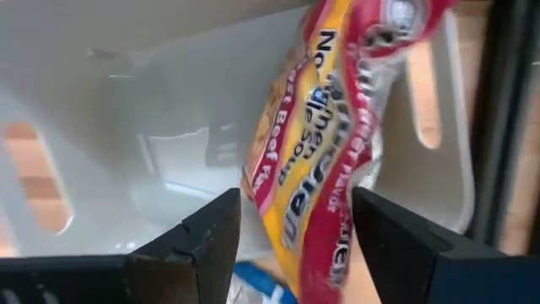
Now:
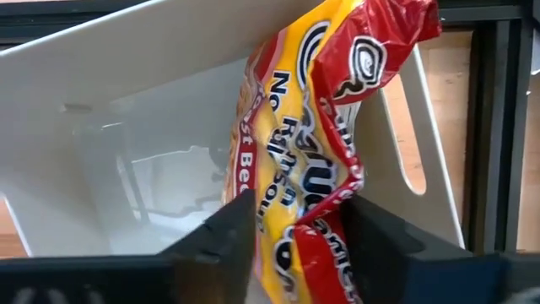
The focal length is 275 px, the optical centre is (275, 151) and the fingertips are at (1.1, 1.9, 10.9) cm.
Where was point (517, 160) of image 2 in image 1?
[519, 128]
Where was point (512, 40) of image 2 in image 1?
[531, 10]
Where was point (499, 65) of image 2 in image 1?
[514, 36]
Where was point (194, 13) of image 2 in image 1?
out of view
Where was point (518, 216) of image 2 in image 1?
[515, 180]
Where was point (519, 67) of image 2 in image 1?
[534, 38]
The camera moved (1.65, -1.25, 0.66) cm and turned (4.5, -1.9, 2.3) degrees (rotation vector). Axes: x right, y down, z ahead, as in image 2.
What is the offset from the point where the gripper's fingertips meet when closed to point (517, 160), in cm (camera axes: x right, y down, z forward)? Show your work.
In image 1: (519, 128)
Lens distortion: small
Corrected for the turn = (519, 128) rotated by (-4.5, 1.9, -2.3) degrees = (534, 139)
Parallax in y = 139 - 160 = -21 px
Pixels from centre = 139 - 151 = -12 px
Depth = (focal length * move down - pixels from centre * move ahead) / parallax = (275 * (-1.25) - (-12) * 0.66) / (-21) = (-343.75 - (-7.92)) / (-21) = -335.83 / (-21) = 16.0 cm
Right of the camera: about 14.3 cm
Down from the camera: about 0.5 cm
From the fingertips = (right, down, depth) - fingertips = (14.3, 0.5, 16.0) - (1.1, 1.9, 10.9) = (13.2, -1.4, 5.1) cm
Between the fingers? no
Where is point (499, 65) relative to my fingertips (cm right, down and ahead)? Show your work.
In image 1: (514, 36)
Lens distortion: small
Corrected for the turn = (514, 36) rotated by (-4.5, 1.9, -2.3) degrees = (518, 48)
Parallax in x = 518 - 499 = 19 px
Pixels from centre = 518 - 275 = 243 px
Depth = (focal length * move right - pixels from centre * move ahead) / parallax = (275 * 1.65 - 243 * 0.66) / 19 = (453.75 - 160.38) / 19 = 293.37 / 19 = 15.4 cm
Right of the camera: about 12.7 cm
Down from the camera: about -4.9 cm
From the fingertips = (right, down, depth) - fingertips = (12.7, -4.9, 15.4) - (1.1, 1.9, 10.9) = (11.6, -6.8, 4.5) cm
Between the fingers? no
